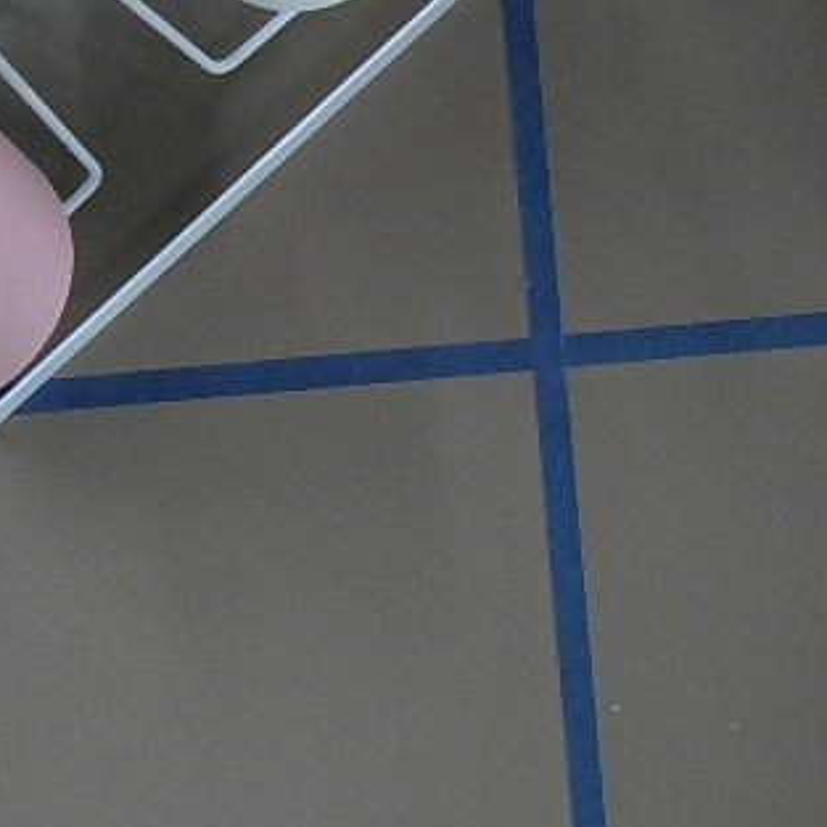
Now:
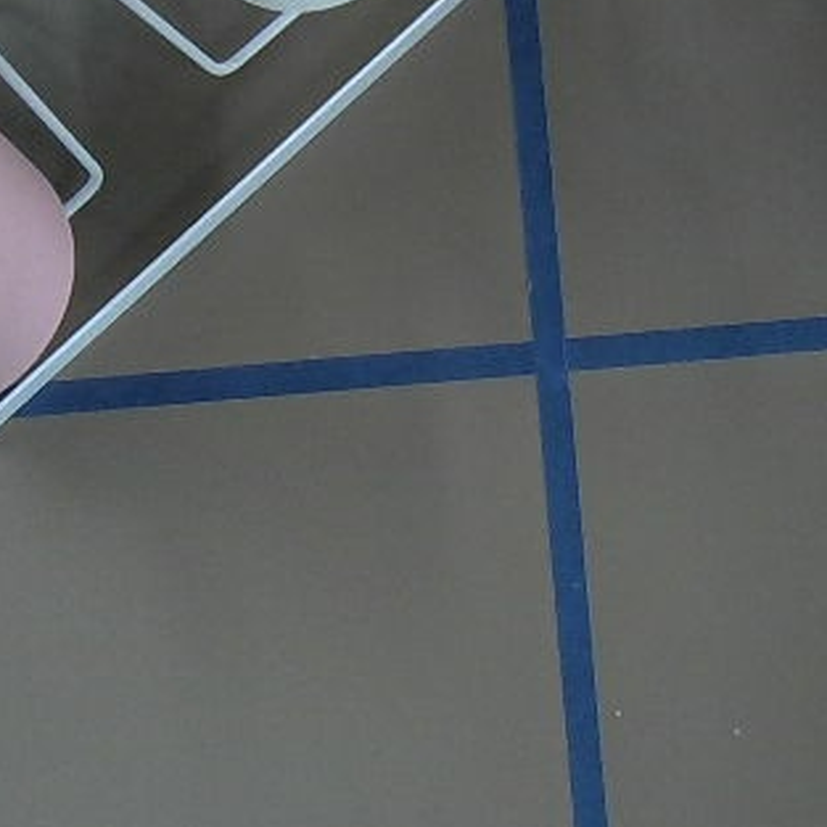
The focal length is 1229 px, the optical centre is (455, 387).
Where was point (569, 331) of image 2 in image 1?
[566, 327]
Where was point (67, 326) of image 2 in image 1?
[66, 323]
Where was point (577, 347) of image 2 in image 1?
[574, 343]
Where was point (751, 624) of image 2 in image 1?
[748, 619]
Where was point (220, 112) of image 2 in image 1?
[218, 111]
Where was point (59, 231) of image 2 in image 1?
[58, 229]
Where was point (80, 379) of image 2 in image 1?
[79, 376]
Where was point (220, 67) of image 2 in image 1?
[218, 65]
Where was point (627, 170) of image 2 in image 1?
[624, 167]
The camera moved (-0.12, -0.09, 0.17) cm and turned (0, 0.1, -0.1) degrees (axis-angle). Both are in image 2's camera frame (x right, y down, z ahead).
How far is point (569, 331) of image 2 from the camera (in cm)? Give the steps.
Match in image 1: (566, 327)
Lens distortion: small
Without the rotation = (566, 327) rotated by (0, -0.1, 0.1) degrees = (564, 327)
Disparity in x = 564 − 569 = -5 px, too small to triangulate
Depth by eye ≈ 36.5 cm
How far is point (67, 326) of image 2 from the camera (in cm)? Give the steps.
Match in image 1: (66, 323)
Lens distortion: small
Without the rotation = (66, 323) rotated by (0, -0.1, 0.1) degrees = (64, 322)
Disparity in y = 322 − 326 = -4 px, too small to triangulate
Depth by eye ≈ 36.5 cm
